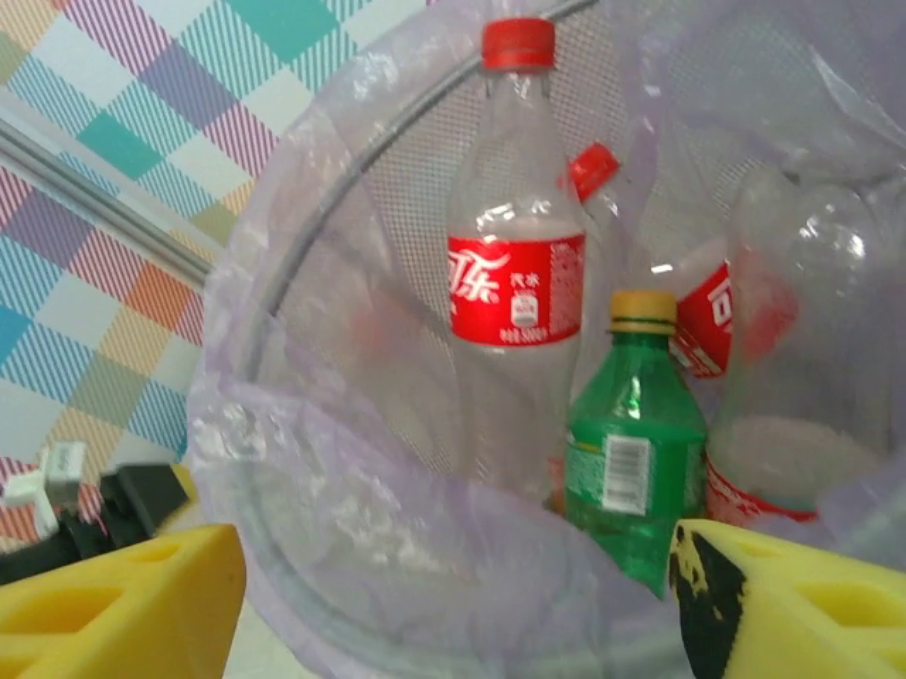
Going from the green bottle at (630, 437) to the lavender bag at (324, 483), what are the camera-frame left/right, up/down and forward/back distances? Left 11.6 cm; down 0.3 cm; back 6.6 cm.
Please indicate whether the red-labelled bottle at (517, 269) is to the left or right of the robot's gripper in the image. Right.
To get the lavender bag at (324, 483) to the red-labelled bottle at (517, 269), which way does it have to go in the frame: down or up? Up.
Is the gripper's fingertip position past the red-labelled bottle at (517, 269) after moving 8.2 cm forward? No.
